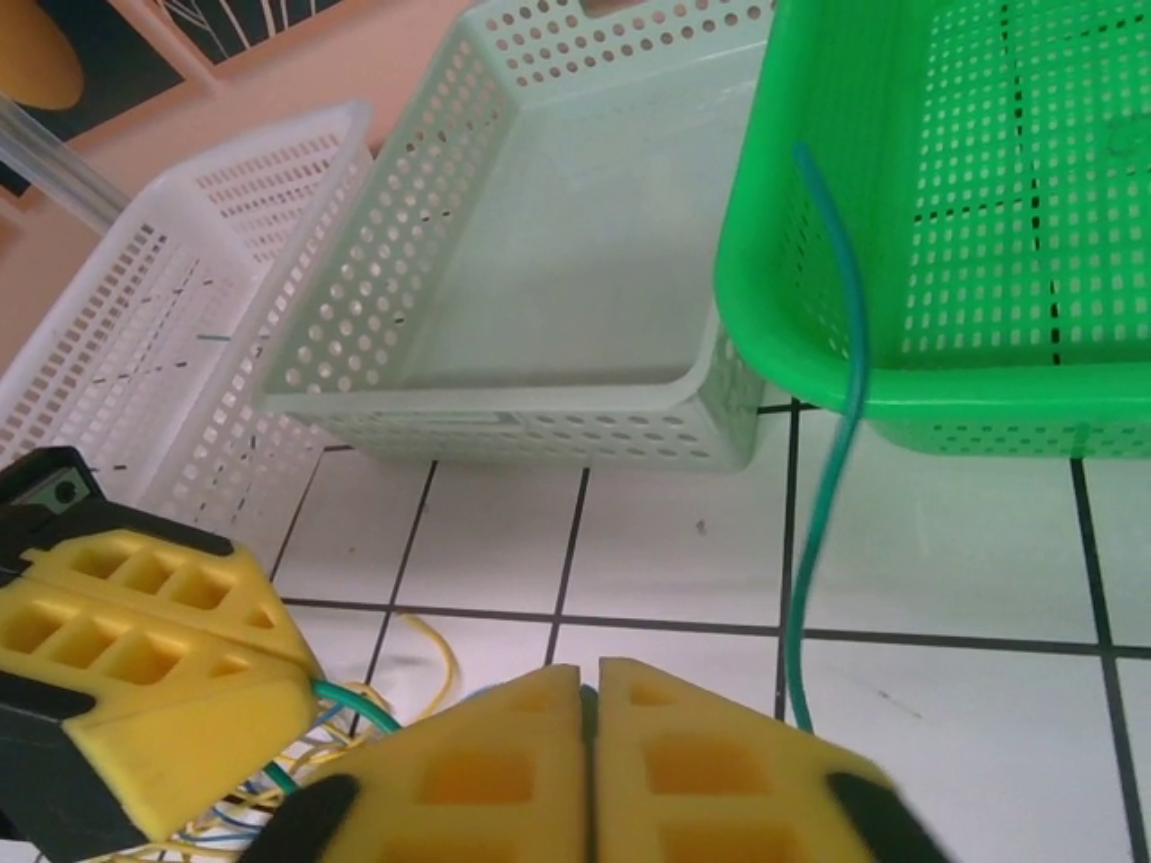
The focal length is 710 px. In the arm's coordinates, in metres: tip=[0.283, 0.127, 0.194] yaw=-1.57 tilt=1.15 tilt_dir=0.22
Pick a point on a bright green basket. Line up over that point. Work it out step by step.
Bright green basket: at (977, 130)
Going straight down, the gripper lands at: (848, 851)
Gap right in the picture ≈ 0.132 m
Gap up in the picture ≈ 0.293 m
Picture right, in the arm's axes = (cos(yaw), sin(yaw)) = (cos(-1.57), sin(-1.57)) = (0.001, -1.000)
Picture up, in the arm's axes = (-sin(yaw), cos(yaw)) = (1.000, 0.001)
Move = gap right * picture right + gap up * picture up = 0.132 * (0.001, -1.000) + 0.293 * (1.000, 0.001) = (0.293, -0.132) m
Goal = tip + move = (0.283, 0.127) + (0.293, -0.132) = (0.576, -0.005) m
Length of the move = sqrt(0.293^2 + (-0.132)^2) = 0.321 m
Lined up before moving (within 0.02 m)? 0.321 >= 0.02, so no
